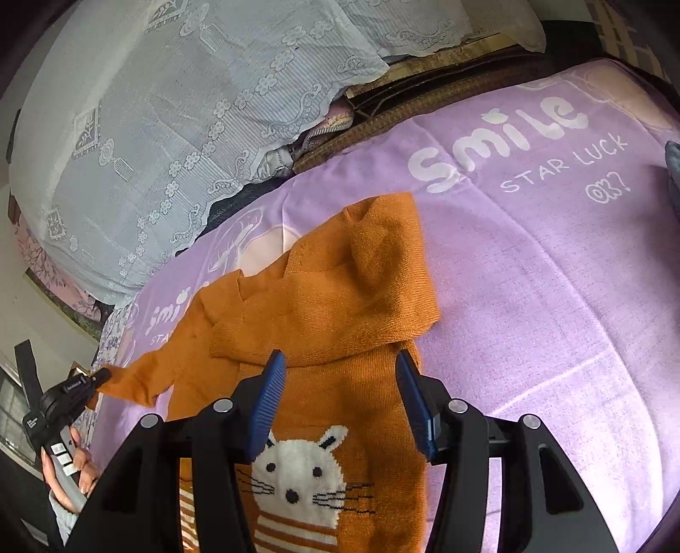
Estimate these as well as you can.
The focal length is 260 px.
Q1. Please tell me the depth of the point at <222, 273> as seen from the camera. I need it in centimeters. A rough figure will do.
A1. 41 centimeters

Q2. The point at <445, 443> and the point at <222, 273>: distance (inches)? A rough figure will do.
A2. 16 inches

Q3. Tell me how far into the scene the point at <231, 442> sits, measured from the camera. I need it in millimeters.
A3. 63 millimeters

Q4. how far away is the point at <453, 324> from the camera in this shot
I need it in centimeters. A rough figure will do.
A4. 15 centimeters

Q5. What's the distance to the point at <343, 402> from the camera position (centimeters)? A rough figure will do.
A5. 15 centimeters

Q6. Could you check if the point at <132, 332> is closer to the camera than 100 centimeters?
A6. yes

